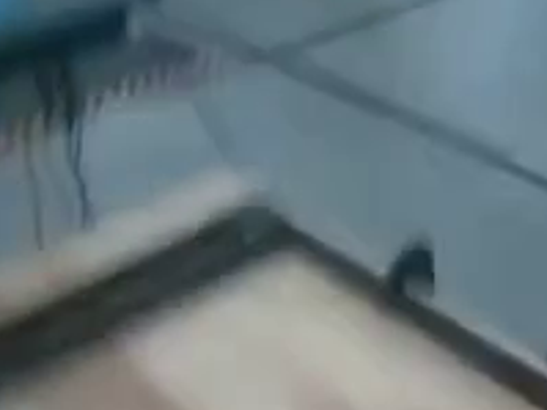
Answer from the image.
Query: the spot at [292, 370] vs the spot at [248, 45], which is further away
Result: spot at [248, 45]
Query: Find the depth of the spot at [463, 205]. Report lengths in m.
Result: 2.54
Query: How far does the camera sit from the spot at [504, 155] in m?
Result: 2.75
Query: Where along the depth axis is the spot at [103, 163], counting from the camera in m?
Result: 3.01
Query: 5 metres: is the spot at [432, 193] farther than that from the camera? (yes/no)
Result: No
